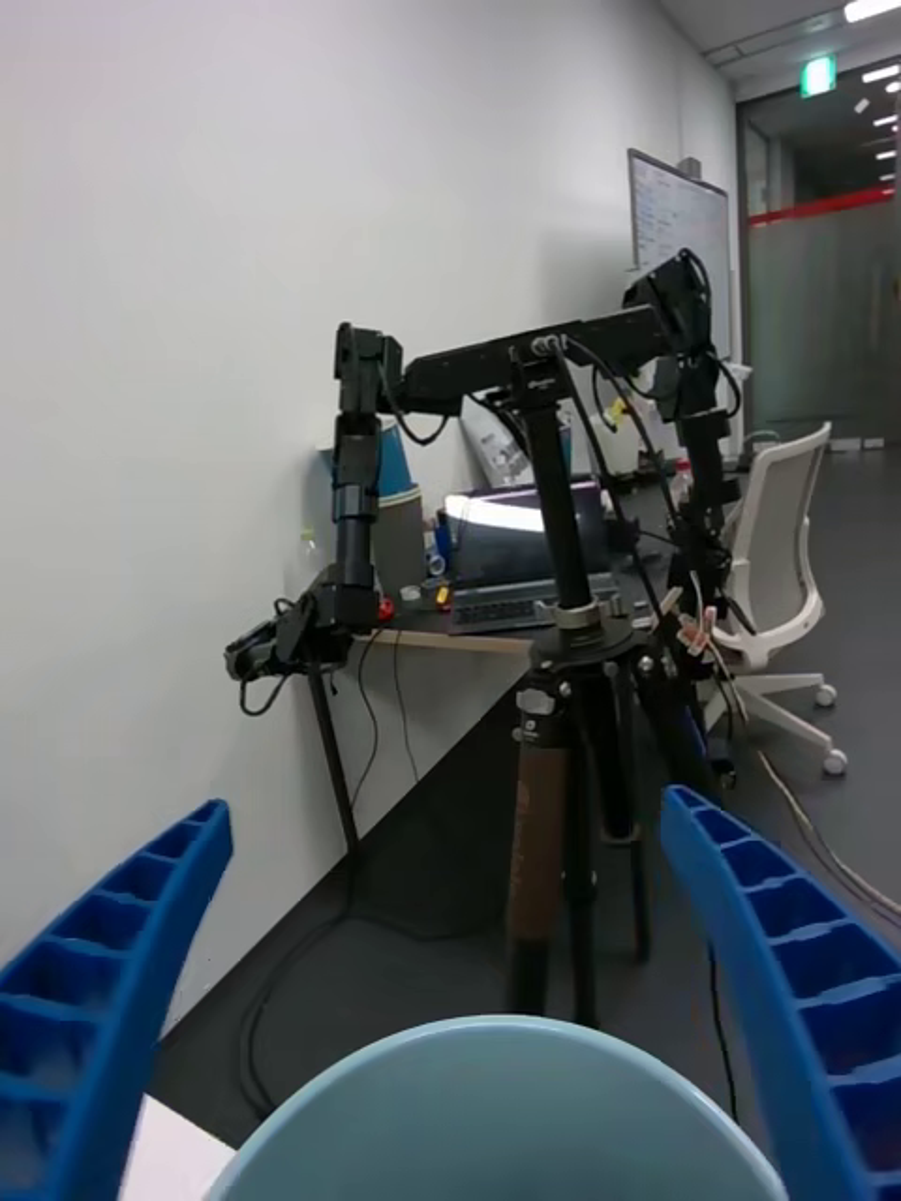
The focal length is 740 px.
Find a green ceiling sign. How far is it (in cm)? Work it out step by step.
Position in the image: (813, 77)
Edges: (818, 59), (818, 94)
Size in pixels = 94 - 59 = 35 px
Actual size ≈ 23.1 cm
Depth = focal length · actual size / size in pixels = 740 · 23.1 / 35 = 488.4 cm
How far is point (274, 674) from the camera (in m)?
0.704
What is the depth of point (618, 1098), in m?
0.224
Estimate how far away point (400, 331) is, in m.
2.064
